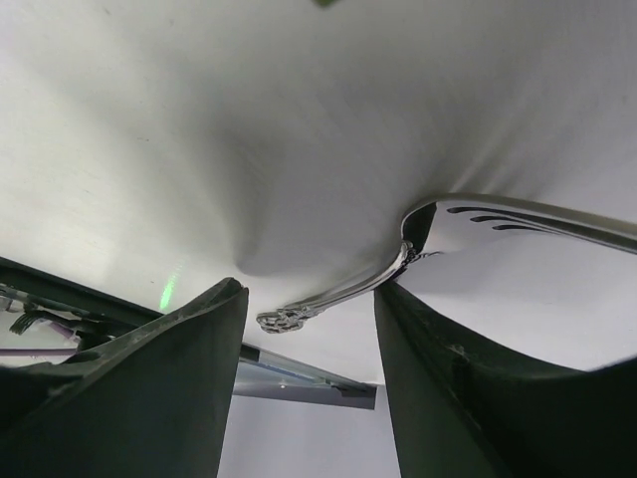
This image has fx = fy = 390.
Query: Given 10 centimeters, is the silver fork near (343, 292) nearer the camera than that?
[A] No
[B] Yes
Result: A
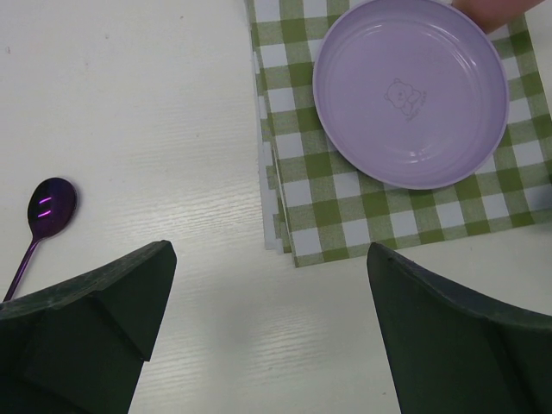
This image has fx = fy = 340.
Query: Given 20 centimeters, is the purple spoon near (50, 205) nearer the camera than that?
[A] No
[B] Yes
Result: A
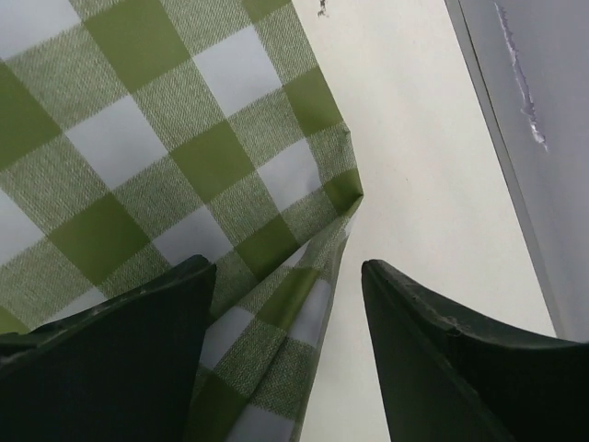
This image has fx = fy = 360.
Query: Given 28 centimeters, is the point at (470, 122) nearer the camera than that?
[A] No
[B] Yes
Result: B
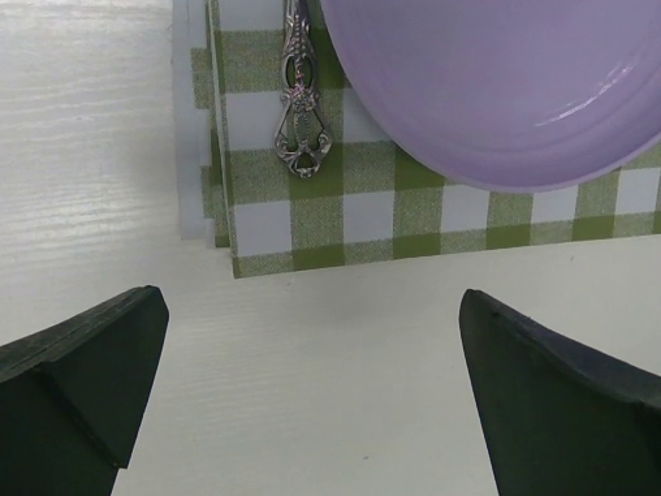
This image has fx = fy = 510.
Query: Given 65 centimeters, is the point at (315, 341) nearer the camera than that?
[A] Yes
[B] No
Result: A
